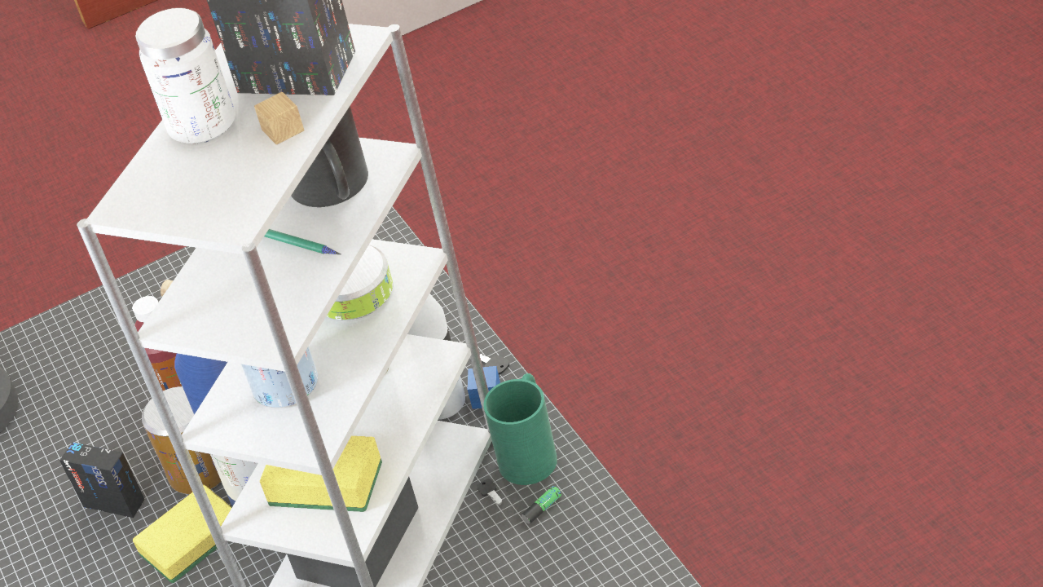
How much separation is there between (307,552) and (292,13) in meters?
0.548

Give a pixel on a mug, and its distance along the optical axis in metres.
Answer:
[521,430], 1.925 metres

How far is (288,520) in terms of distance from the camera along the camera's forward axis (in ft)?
5.913

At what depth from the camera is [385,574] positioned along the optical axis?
1.913 metres

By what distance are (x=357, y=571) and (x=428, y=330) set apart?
1.096 ft

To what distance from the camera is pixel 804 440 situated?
284.5 cm

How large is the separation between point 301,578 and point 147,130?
6.546 ft

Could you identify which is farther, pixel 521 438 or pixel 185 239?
pixel 521 438

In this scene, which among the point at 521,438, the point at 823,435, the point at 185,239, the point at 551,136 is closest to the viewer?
the point at 185,239

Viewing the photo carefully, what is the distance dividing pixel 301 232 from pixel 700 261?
1.588 m

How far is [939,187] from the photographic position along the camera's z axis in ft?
10.581

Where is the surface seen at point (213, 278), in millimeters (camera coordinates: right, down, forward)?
(-285, -14, 1657)

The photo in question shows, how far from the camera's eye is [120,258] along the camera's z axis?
11.292 ft

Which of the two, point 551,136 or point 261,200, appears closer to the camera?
point 261,200

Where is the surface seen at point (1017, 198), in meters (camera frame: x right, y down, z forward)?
(0.881, -0.169, 3.173)

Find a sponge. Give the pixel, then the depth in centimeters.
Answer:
(180,536), 197.1 centimeters

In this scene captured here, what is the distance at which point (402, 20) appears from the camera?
3811 mm

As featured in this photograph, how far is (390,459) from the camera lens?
1.841 metres

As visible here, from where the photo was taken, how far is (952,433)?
2.809m
